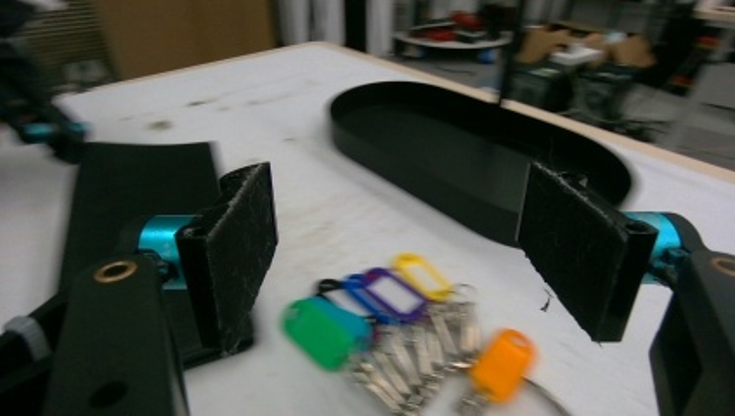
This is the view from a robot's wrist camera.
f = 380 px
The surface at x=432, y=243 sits 268 millimeters from the camera.
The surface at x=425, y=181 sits 291 millimeters from the camera.
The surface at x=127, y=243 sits 83 millimeters from the camera.
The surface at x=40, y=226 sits 282 millimeters from the camera.
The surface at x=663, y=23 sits 2311 millimeters from the camera.
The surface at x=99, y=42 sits 2244 millimeters from the camera.
